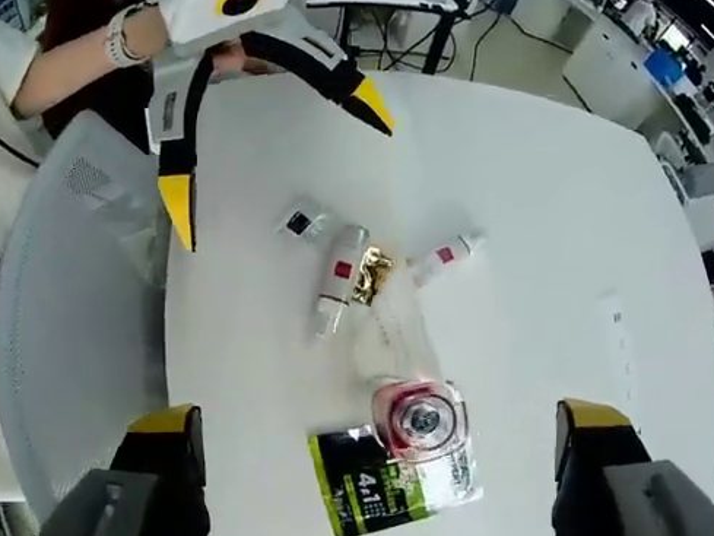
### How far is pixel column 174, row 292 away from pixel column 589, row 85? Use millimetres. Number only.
2997

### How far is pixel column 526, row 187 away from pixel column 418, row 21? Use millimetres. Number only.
1713

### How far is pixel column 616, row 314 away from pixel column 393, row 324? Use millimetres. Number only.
427

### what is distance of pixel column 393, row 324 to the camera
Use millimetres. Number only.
145

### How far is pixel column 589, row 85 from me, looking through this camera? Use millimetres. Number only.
1697

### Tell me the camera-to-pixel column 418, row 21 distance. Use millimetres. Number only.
1407

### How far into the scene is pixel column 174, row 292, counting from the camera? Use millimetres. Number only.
295

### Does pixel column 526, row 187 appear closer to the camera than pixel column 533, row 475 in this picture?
No

